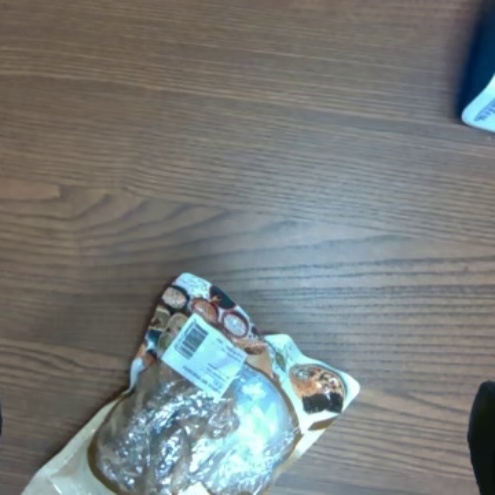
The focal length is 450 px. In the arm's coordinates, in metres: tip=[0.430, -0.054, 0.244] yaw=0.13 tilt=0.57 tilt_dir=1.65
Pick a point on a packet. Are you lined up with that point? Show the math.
Packet: at (228, 404)
Spot straight below the gripper: (217, 331)
Error right in the image ≈ 0.008 m
Error up in the image ≈ -0.049 m
Image right, in the arm's axes = (cos(yaw), sin(yaw)) = (cos(0.13), sin(0.13)) = (0.992, 0.130)
Image up, in the arm's axes = (-sin(yaw), cos(yaw)) = (-0.130, 0.992)
Move = error right × image right + error up × image up = 0.008 × (0.992, 0.130) + (-0.049) × (-0.130, 0.992) = (0.014, -0.048) m
Goal = tip + move = (0.430, -0.054) + (0.014, -0.048) = (0.444, -0.102) m
Distance to move = √(0.014² + (-0.048)²) = 0.050 m
Lined up (within 0.02 m)? 0.050 ≥ 0.02, so no
